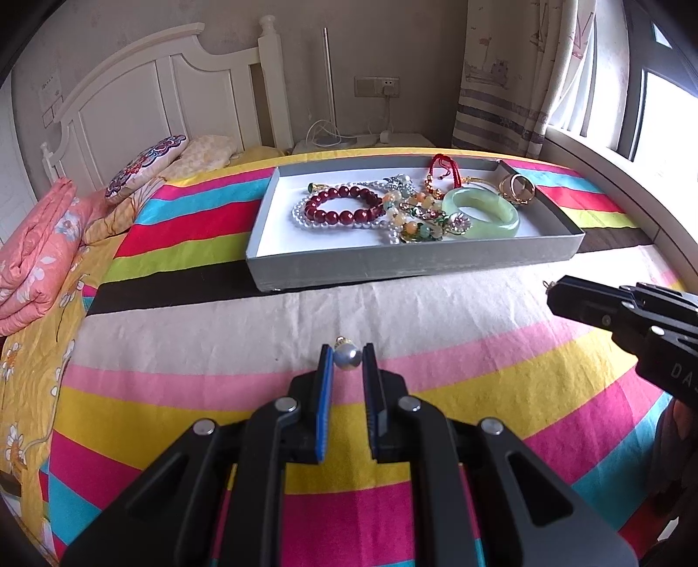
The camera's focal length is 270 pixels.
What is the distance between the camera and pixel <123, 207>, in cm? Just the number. 61.5
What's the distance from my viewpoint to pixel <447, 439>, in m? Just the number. 0.061
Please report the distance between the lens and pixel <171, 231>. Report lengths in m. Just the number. 0.268
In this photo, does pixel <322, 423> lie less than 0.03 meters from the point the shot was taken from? No.
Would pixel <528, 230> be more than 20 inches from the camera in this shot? No.
